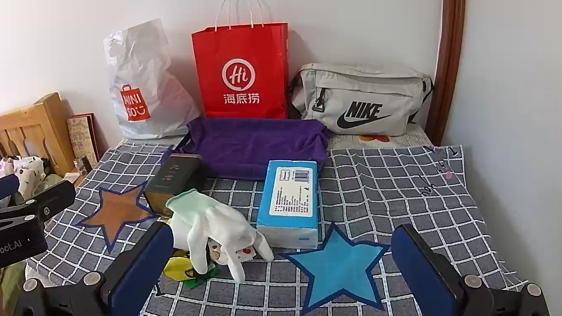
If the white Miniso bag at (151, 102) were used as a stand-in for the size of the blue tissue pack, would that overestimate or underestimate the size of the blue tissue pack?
overestimate
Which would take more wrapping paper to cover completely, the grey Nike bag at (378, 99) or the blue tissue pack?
the grey Nike bag
